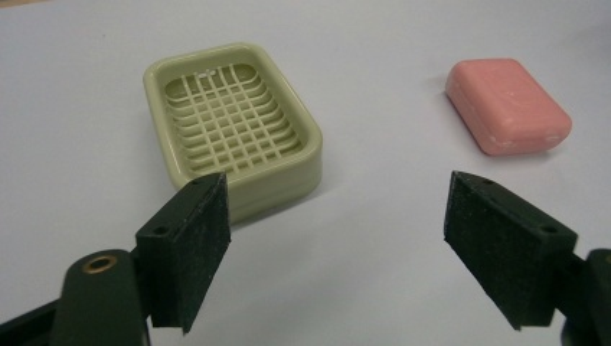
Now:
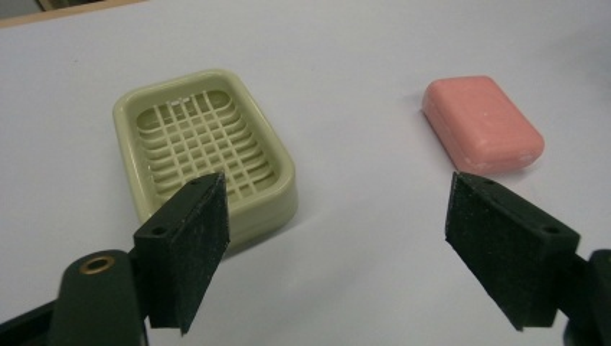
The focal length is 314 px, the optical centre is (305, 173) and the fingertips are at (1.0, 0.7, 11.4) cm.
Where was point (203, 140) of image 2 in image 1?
[230, 111]
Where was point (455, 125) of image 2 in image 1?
[480, 104]
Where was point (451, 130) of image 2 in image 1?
[476, 109]
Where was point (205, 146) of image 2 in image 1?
[232, 116]
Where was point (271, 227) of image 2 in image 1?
[296, 194]
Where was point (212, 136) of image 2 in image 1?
[239, 107]
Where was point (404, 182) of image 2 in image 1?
[426, 159]
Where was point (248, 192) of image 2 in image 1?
[274, 158]
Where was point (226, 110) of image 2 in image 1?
[253, 83]
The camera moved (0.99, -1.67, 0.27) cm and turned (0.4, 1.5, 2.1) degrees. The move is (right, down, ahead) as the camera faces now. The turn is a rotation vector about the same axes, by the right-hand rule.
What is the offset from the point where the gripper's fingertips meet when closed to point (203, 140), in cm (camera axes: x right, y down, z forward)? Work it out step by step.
In image 1: (230, 111)
Lens distortion: small
With the camera's turn undone = (230, 111) rotated by (-0.4, -1.5, -2.1) degrees = (219, 116)
Disparity in y = 116 − 140 = -24 px
Pixels from centre = 116 − 173 = -57 px
Depth = (focal length × move down − pixels from centre × move ahead) / disparity = (314 × (-1.67) − (-57) × 0.27) / (-24) = (-524.38 − (-15.39)) / (-24) = -508.99 / (-24) = 21.2 cm
Right of the camera = (x − centre x) × depth / focal length = (203 − 305) × 21.2 / 314 = -6.9 cm
Down from the camera = (y − centre y) × depth / focal length = (140 − 173) × 21.2 / 314 = -2.2 cm
Offset = (right, down, depth) − fingertips = (-6.9, -2.2, 21.2) − (1.0, 0.7, 11.4) = (-7.9, -2.9, 9.8) cm
Would the fingertips close on that exact spot? no
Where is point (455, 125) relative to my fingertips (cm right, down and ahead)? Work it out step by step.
In image 1: (480, 104)
Lens distortion: small
With the camera's turn undone = (480, 104) rotated by (-0.4, -1.5, -2.1) degrees = (467, 101)
Disparity in y = 101 − 125 = -24 px
Pixels from centre = 101 − 173 = -72 px
Depth = (focal length × move down − pixels from centre × move ahead) / disparity = (314 × (-1.67) − (-72) × 0.27) / (-24) = (-524.38 − (-19.44)) / (-24) = -504.94 / (-24) = 21.0 cm
Right of the camera = (x − centre x) × depth / focal length = (455 − 305) × 21.0 / 314 = 10.0 cm
Down from the camera = (y − centre y) × depth / focal length = (125 − 173) × 21.0 / 314 = -3.2 cm
Offset = (right, down, depth) − fingertips = (10.0, -3.2, 21.0) − (1.0, 0.7, 11.4) = (9.0, -3.9, 9.6) cm
Would the fingertips close on that exact spot? no
